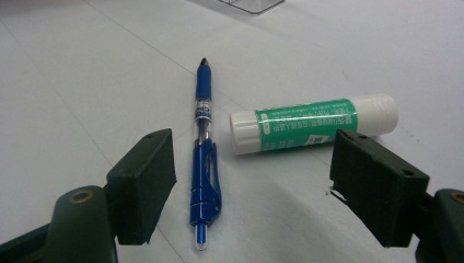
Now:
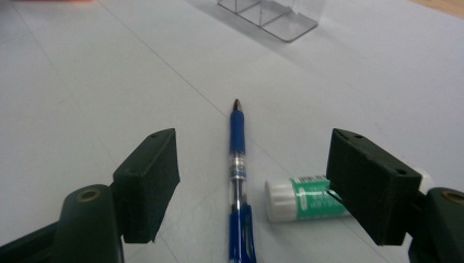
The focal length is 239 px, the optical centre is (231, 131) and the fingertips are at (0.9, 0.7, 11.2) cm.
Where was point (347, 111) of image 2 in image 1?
[314, 64]
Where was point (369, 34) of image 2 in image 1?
[334, 5]
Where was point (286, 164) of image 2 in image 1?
[253, 109]
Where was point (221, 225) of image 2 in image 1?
[185, 164]
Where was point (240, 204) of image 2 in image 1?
[203, 139]
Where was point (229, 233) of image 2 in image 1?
[192, 167]
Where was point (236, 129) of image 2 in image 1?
[202, 79]
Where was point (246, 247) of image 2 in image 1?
[210, 179]
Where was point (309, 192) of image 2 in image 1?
[272, 119]
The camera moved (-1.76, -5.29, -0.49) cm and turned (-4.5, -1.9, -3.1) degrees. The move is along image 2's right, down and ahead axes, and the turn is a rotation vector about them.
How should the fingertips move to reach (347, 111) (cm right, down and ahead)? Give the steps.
Match in image 1: (314, 64)
Lens distortion: small
Without the rotation = (314, 64) rotated by (4.5, 1.9, 3.1) degrees = (329, 47)
Parallax in y = 47 − 111 = -64 px
Pixels from centre = 47 − 131 = -84 px
Depth = (focal length × move down − pixels from centre × move ahead) / parallax = (239 × (-5.29) − (-84) × (-0.49)) / (-64) = (-1264.31 − 41.16) / (-64) = -1305.47 / (-64) = 20.4 cm
Right of the camera = (x − centre x) × depth / focal length = (347 − 231) × 20.4 / 239 = 9.9 cm
Down from the camera = (y − centre y) × depth / focal length = (111 − 131) × 20.4 / 239 = -1.7 cm
From the fingertips = (right, down, depth) − fingertips = (9.9, -1.7, 20.4) − (0.9, 0.7, 11.2) = (9.0, -2.4, 9.2) cm
Would closing now pinch that exact spot? no
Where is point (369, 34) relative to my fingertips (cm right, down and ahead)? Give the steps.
Match in image 1: (334, 5)
Lens distortion: small
Without the rotation = (334, 5) rotated by (4.5, 1.9, 3.1) degrees = (356, -16)
Parallax in y = -16 − 34 = -50 px
Pixels from centre = -16 − 131 = -147 px
Depth = (focal length × move down − pixels from centre × move ahead) / parallax = (239 × (-5.29) − (-147) × (-0.49)) / (-50) = (-1264.31 − 72.03) / (-50) = -1336.34 / (-50) = 26.7 cm
Right of the camera ≈ 15.6 cm
Down from the camera ≈ -10.9 cm
From the fingertips = (right, down, depth) − fingertips = (15.6, -10.9, 26.7) − (0.9, 0.7, 11.2) = (14.7, -11.6, 15.5) cm
Would closing now pinch that exact spot? no
